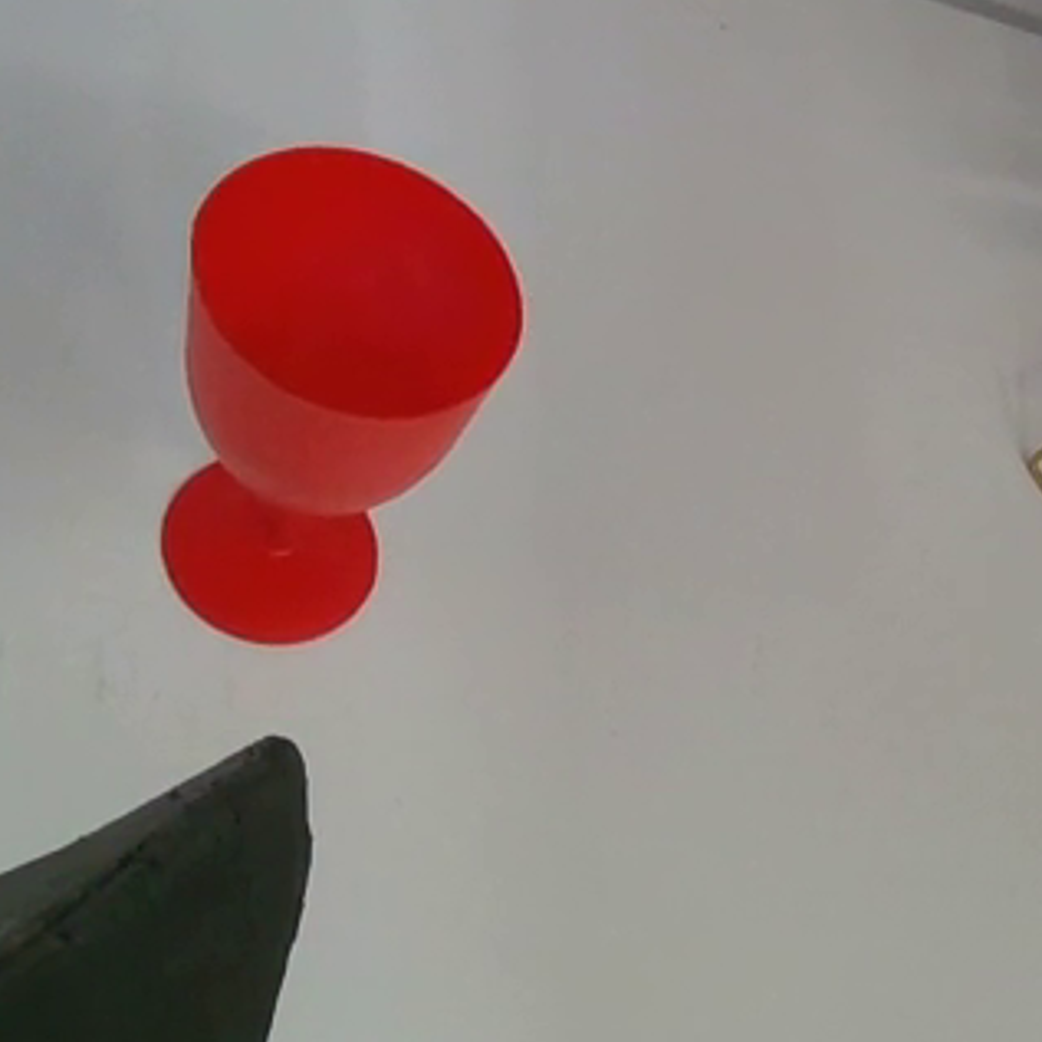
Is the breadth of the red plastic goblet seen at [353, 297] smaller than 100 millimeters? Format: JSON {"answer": true}
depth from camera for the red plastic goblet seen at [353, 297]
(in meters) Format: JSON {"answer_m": 0.35}
